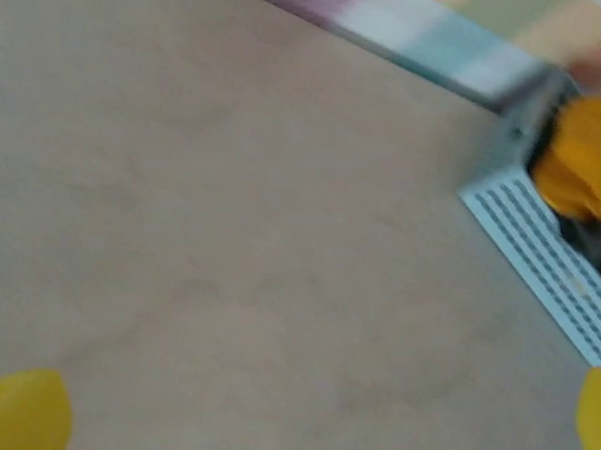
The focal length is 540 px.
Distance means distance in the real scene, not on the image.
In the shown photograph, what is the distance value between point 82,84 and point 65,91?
0.49 inches

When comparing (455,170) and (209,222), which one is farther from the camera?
(455,170)

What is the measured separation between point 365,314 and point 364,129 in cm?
17.5

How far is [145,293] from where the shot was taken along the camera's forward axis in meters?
0.348

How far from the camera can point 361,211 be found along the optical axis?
0.475m

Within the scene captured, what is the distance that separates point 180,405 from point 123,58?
0.239m

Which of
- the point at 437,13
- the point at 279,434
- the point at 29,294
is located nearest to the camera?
the point at 29,294

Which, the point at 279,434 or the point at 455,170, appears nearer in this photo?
the point at 279,434

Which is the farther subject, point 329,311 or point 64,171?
point 329,311

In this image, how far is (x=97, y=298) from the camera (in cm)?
33.0

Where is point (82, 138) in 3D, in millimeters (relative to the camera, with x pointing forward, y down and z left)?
(352, -56, 141)

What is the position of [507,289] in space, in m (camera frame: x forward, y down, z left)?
(0.566, 0.067, -0.218)

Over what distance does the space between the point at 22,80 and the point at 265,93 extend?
0.185 m

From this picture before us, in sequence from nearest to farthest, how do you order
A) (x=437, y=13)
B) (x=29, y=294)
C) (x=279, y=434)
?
1. (x=29, y=294)
2. (x=279, y=434)
3. (x=437, y=13)

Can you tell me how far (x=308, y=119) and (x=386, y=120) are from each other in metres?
0.098

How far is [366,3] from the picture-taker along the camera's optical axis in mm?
507

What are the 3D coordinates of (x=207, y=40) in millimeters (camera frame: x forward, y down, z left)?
(432, -149, 75)

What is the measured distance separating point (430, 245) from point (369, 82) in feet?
0.563

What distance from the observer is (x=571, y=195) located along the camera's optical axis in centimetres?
49.8

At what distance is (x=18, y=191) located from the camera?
32.1 centimetres

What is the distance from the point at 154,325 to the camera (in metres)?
0.345

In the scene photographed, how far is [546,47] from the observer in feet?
1.877

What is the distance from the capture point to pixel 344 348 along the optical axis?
42.3cm
